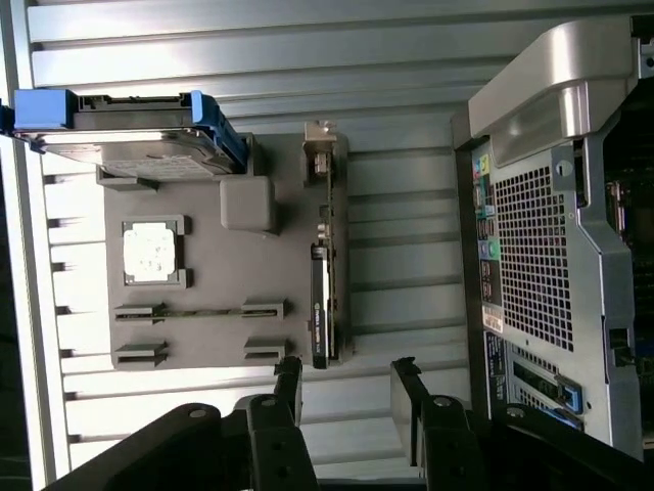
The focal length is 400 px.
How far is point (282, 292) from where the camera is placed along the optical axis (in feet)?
1.19

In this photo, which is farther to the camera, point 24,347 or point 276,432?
point 24,347

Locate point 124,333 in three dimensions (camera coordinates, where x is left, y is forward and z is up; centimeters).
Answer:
(18.2, 36.1, -7.5)

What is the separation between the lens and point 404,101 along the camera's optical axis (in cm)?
36.7

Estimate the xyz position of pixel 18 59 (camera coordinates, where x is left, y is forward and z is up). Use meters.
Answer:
(0.281, 0.364, 0.174)

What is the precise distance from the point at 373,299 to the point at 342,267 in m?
0.04

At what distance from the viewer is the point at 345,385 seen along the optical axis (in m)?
0.37

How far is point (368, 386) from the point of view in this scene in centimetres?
37.1

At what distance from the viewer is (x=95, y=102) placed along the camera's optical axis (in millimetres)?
211

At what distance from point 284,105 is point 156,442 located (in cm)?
32.8

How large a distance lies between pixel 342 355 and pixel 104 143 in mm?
227

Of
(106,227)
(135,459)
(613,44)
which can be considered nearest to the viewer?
(135,459)

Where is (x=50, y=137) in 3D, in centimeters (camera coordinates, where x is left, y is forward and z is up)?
(14.8, 21.4, 6.1)

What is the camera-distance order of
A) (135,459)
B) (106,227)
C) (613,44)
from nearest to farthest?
(135,459) → (613,44) → (106,227)

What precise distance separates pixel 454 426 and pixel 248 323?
289mm

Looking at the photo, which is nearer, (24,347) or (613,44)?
(613,44)

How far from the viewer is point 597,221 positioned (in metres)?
0.22

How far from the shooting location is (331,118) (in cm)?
36.7

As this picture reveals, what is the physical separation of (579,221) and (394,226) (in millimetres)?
169

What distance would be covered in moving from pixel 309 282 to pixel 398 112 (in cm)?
17.5

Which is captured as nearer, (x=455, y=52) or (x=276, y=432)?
(x=276, y=432)

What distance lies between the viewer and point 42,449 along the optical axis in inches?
14.67

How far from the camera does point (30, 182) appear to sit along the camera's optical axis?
365mm
